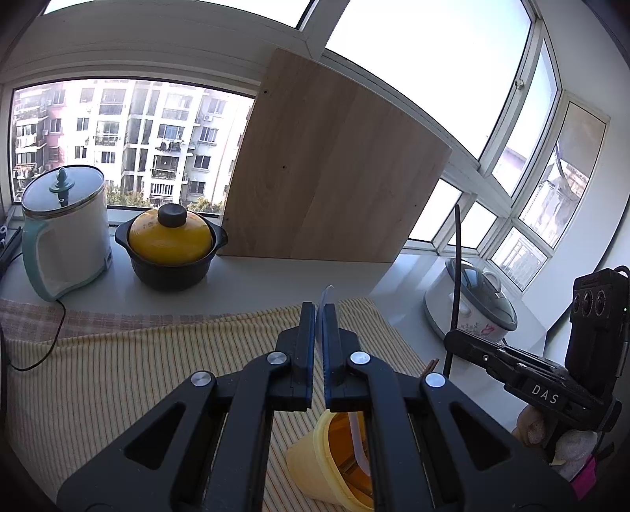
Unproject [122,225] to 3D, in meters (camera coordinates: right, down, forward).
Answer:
(-0.321, -0.041, 0.307)

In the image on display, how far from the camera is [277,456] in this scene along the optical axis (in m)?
0.21

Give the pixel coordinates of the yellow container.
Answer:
(323, 469)

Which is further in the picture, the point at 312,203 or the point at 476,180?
the point at 476,180

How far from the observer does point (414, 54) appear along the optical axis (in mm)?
448

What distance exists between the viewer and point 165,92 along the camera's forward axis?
31.6 cm

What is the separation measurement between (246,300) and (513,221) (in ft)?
5.57

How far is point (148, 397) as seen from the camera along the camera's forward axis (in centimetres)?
19.9

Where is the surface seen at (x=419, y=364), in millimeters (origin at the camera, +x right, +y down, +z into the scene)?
(212, 235, 429)

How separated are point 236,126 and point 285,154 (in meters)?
0.13

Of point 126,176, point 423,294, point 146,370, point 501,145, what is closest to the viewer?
point 146,370

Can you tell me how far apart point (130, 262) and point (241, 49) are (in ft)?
1.36

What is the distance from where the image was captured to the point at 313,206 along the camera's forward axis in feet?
1.65

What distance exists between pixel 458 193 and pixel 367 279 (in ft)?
2.08

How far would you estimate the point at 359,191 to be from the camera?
53.0 centimetres

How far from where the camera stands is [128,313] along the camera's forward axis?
27.5 cm

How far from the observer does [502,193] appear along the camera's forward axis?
3.229 feet

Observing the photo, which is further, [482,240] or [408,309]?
[482,240]
